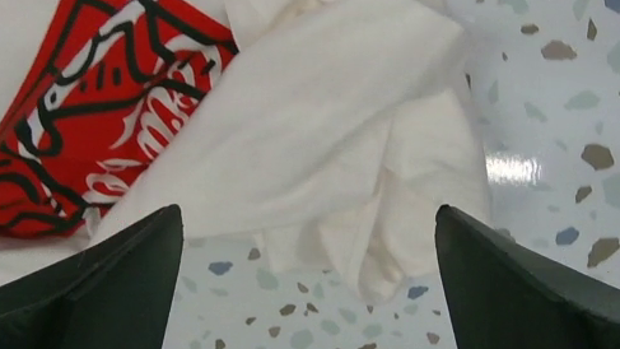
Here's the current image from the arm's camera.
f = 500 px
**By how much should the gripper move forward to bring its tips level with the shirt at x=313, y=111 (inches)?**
Approximately 4.7 in.

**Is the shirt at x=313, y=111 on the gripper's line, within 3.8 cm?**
Nope.

